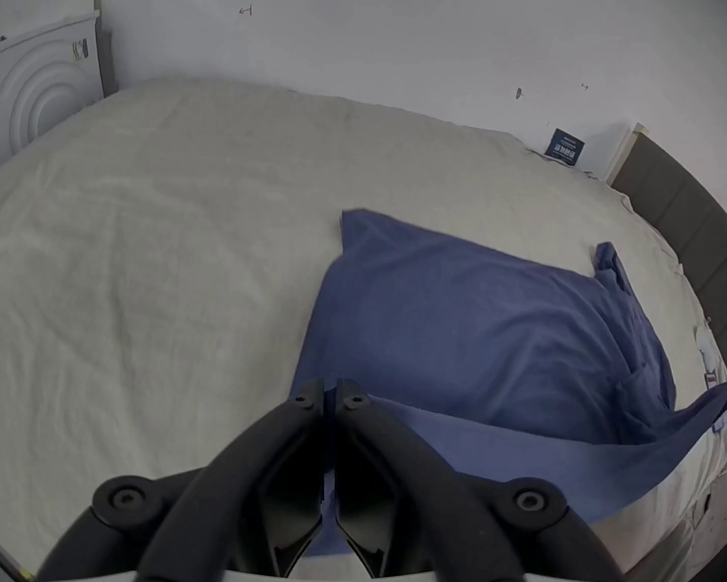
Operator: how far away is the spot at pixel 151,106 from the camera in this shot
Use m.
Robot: 0.504 meters
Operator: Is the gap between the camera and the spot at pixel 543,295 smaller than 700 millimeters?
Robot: yes
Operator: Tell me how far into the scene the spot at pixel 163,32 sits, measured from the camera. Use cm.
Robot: 56.6 centimeters
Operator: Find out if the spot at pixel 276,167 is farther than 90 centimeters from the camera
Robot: no
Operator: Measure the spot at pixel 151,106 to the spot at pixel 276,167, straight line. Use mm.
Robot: 508 millimeters
